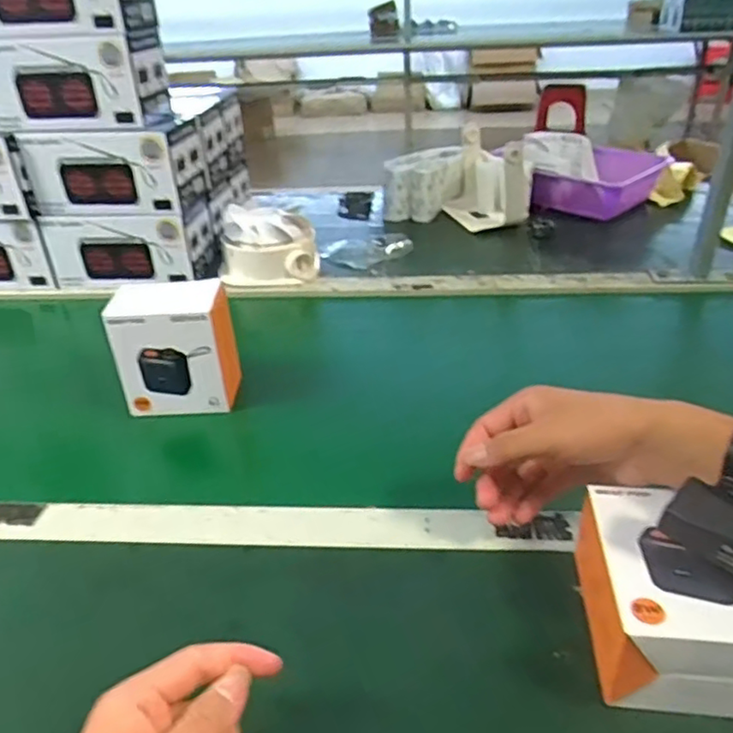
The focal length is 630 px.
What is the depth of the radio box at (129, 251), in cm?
87.6
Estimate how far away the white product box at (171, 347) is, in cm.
61.5
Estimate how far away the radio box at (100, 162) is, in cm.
83.0
